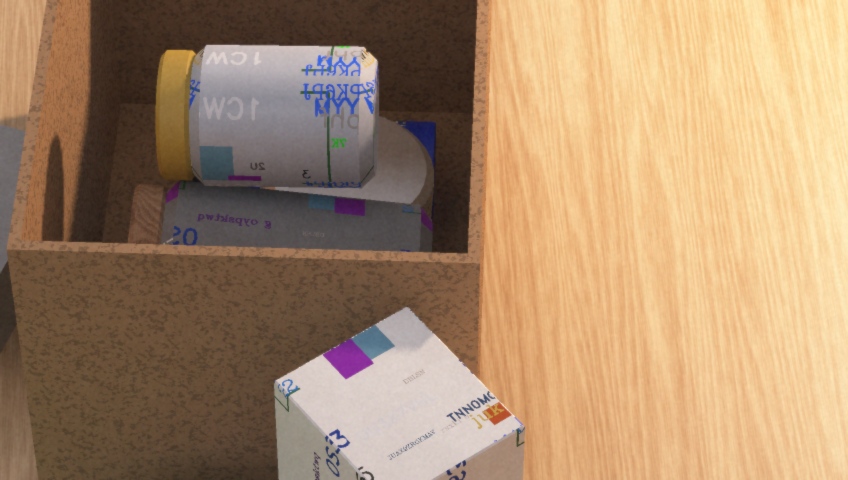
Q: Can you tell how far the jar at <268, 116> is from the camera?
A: 149 cm.
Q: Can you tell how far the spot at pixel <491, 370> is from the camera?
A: 165 cm.
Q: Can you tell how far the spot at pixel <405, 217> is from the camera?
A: 152 cm.
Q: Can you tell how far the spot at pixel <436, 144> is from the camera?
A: 175 cm.
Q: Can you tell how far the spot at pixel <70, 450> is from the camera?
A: 151 cm.
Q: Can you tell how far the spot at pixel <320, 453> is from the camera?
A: 138 cm.
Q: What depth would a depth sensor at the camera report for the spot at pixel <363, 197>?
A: 162 cm.
